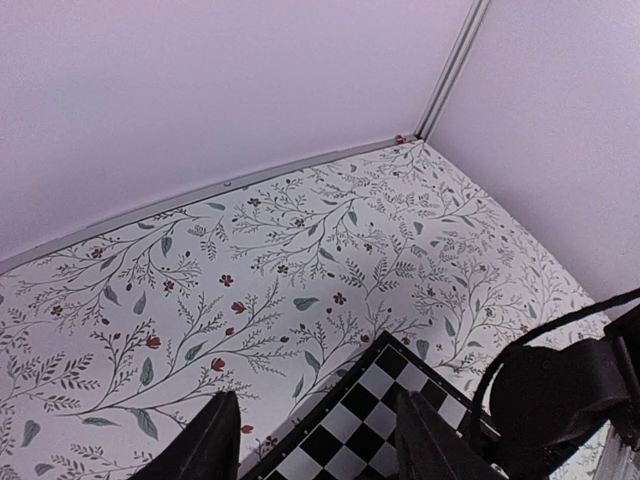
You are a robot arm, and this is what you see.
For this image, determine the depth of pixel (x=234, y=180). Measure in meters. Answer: It's about 0.524 m away.
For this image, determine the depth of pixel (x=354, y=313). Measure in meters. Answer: 0.415 m.
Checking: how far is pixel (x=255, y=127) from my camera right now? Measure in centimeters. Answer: Its depth is about 50.4 cm.
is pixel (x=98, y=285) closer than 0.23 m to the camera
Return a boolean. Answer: False
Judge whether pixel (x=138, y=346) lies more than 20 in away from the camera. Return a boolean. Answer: False
